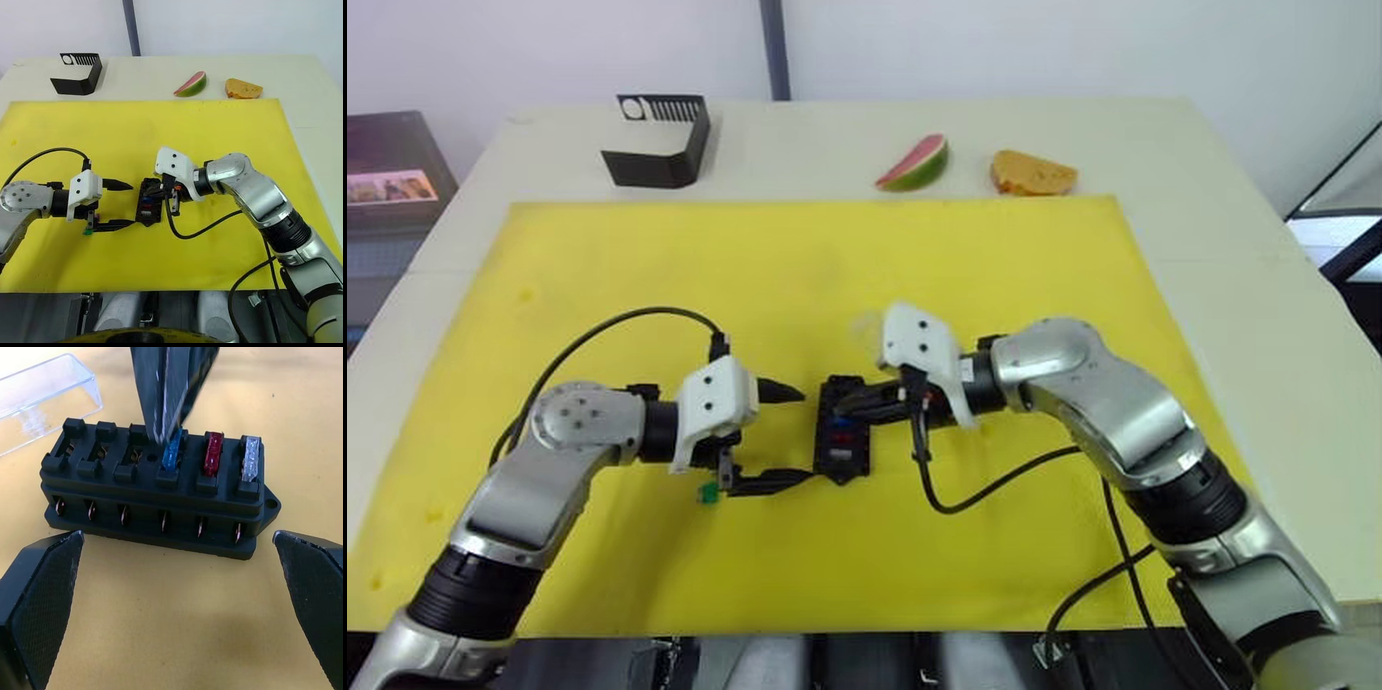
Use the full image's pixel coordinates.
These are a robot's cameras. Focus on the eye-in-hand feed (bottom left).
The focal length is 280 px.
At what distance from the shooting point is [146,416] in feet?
0.316

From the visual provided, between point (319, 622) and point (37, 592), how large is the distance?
7.3 centimetres

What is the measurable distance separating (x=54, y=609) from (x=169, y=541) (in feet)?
0.193

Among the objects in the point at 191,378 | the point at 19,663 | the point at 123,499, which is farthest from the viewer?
the point at 123,499

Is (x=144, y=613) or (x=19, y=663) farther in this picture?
(x=144, y=613)

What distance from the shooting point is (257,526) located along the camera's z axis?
0.112 meters

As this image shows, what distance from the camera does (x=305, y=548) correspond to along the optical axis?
0.085 m

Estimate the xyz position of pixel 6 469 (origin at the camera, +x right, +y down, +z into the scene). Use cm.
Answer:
(-9.1, -2.7, 14.9)

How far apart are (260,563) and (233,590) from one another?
0.057 feet

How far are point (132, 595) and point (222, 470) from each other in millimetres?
62

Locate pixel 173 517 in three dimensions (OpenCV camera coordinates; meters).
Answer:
(0.000, -0.001, 0.117)

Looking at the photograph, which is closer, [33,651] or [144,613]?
[33,651]

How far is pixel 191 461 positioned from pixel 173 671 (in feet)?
0.258

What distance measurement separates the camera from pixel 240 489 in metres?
0.103

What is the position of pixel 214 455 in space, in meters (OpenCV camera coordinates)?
(0.016, -0.024, 0.109)

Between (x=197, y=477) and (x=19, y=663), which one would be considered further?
(x=197, y=477)

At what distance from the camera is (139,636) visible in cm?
10.4

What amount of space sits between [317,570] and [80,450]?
0.325ft

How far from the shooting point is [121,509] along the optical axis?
119 millimetres

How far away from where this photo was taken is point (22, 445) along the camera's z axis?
6.25 inches

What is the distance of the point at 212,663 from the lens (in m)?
0.099

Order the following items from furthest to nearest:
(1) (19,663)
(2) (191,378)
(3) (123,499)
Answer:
(3) (123,499) > (2) (191,378) > (1) (19,663)

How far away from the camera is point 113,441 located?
123 millimetres
